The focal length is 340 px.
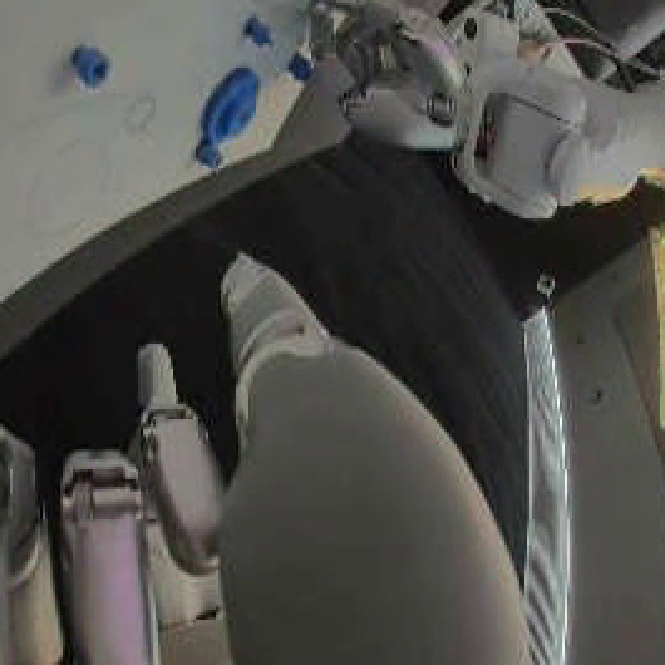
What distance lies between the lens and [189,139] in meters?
0.258

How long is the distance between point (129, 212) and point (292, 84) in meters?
0.215

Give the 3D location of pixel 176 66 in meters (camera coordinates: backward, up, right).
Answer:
(-0.184, 0.144, -0.089)

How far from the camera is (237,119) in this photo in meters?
0.271

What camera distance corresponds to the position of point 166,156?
24.5 cm

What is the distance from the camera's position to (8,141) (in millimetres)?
102

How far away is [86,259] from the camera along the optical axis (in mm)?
246

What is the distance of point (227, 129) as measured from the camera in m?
0.270

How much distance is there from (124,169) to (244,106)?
0.371 ft

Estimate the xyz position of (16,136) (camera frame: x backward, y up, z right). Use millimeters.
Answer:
(-105, 85, -137)

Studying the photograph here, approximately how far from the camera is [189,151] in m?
0.270

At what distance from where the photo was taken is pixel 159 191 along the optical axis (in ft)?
0.888

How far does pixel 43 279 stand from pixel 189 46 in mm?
178

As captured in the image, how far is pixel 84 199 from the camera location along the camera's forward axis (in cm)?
18.3

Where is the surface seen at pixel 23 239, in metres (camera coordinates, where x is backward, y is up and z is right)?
(-0.148, 0.057, -0.181)
